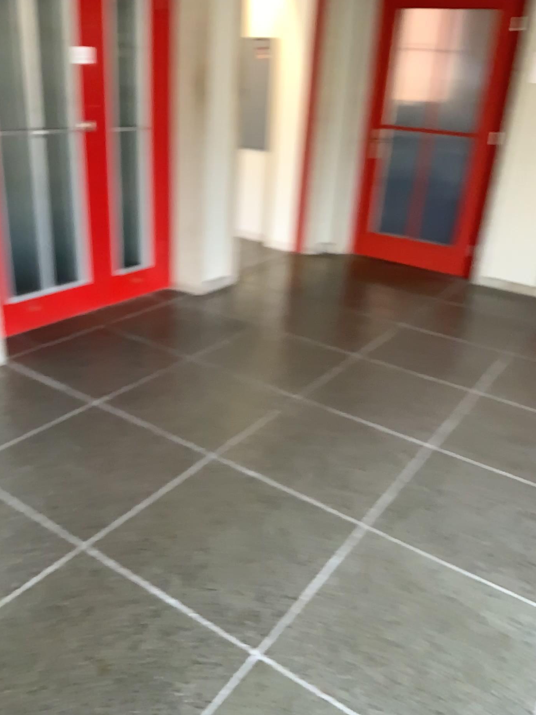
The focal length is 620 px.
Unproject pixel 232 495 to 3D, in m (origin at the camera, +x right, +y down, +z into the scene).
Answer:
(-0.13, 0.52, 2.33)

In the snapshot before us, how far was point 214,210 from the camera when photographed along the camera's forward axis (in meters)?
4.31

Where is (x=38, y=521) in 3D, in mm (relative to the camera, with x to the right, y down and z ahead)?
(-783, 558, 2122)

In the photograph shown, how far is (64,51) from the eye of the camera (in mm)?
3264

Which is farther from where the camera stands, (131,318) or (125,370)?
(131,318)

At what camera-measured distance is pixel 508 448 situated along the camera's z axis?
278cm

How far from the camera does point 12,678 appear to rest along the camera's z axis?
1.59 m

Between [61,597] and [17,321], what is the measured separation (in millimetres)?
2005

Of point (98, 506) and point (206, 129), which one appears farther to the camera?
point (206, 129)

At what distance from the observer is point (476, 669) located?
1718 mm

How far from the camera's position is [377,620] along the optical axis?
72.7 inches

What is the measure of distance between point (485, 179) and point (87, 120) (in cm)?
306

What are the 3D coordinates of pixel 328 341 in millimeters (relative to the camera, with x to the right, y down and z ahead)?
(364, -97, 3775)

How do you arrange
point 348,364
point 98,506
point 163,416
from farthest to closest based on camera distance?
point 348,364, point 163,416, point 98,506

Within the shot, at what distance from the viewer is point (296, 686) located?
1.62 m

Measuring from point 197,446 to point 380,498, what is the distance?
2.55 ft

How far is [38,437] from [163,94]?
249 cm

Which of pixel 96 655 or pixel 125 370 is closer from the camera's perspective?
pixel 96 655

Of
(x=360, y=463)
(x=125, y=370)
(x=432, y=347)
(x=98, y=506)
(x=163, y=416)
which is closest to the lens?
(x=98, y=506)

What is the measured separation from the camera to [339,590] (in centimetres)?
194

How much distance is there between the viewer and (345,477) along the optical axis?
2.49m

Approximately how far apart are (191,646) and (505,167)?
14.1ft

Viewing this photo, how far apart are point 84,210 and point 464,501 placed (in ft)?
8.63
